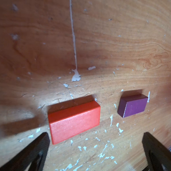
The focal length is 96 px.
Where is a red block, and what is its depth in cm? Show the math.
Pixel: (73, 122)
Opposite edges: (50, 129), (100, 113)
Size in pixels = sqrt((100 - 50)^2 + (129 - 113)^2) = 52 px
True size ≈ 5.9 cm
Distance from the camera = focal length * true size / size in pixels = 96 * 5.9 / 52 = 10.9 cm
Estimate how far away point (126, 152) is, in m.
0.235
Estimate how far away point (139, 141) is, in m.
0.256
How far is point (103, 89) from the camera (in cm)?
13.3
